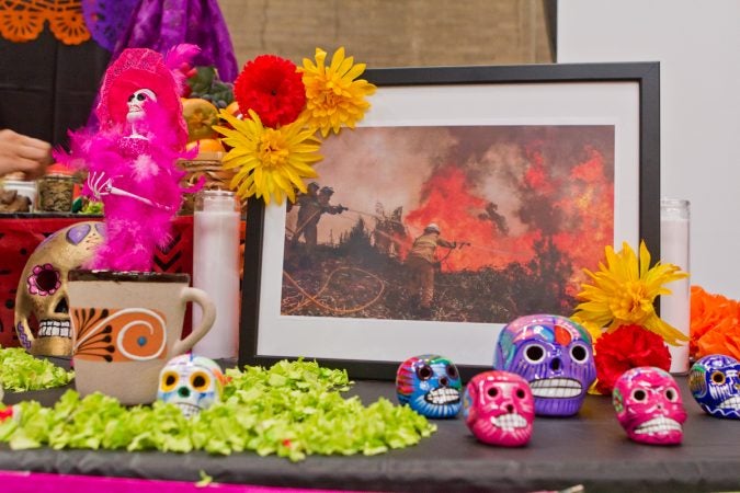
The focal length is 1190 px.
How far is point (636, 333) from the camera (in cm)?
123.5
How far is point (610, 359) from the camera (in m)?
1.24
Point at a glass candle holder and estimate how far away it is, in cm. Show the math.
Location: (682, 286)
Edge pixels: (673, 198), (680, 371)
Size in pixels = sqrt((680 - 673)^2 + (371 - 198)^2) = 173 px
True size ≈ 20.1 cm
Distance from the camera = focal length * true size / size in pixels = 1190 * 20.1 / 173 = 138.3 cm
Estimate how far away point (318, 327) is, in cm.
134.0
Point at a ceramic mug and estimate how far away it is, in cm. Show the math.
Location: (129, 329)
Edge pixels: (75, 378), (189, 277)
Size in pixels = sqrt((189 - 75)^2 + (378 - 277)^2) = 152 px
True size ≈ 14.6 cm
Distance from the camera = focal length * true size / size in pixels = 1190 * 14.6 / 152 = 114.3 cm
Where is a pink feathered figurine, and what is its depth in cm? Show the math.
Location: (136, 155)
Edge pixels: (123, 268), (147, 49)
Size in pixels = sqrt((147 - 123)^2 + (268 - 49)^2) = 220 px
True size ≈ 23.2 cm
Distance from the camera = focal length * true size / size in pixels = 1190 * 23.2 / 220 = 125.5 cm
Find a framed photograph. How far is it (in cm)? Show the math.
Location: (453, 214)
Edge pixels: (242, 329), (657, 105)
Size in pixels = sqrt((657 - 242)^2 + (329 - 105)^2) = 472 px
True size ≈ 52.9 cm
Distance from the camera = focal length * true size / size in pixels = 1190 * 52.9 / 472 = 133.4 cm
